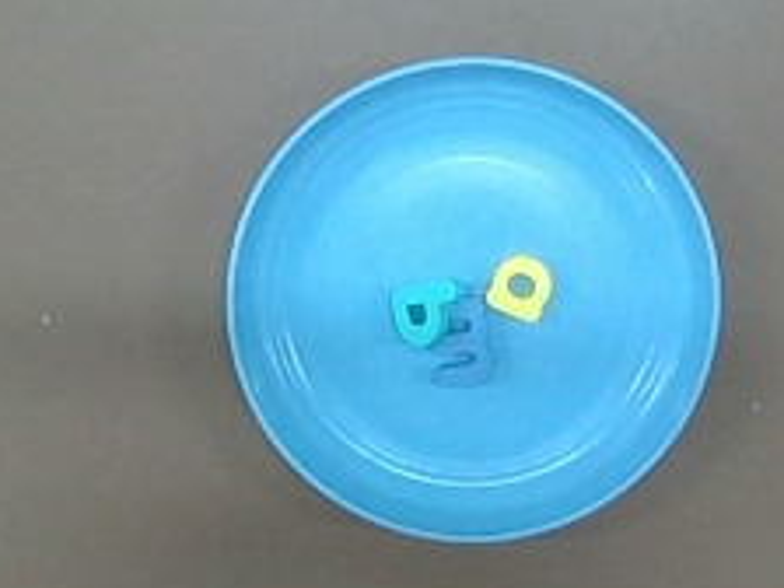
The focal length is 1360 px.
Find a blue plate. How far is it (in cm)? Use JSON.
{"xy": [463, 400], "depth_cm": 56.8}
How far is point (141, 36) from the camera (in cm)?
54.9
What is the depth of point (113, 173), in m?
0.56
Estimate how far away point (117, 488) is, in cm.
58.9
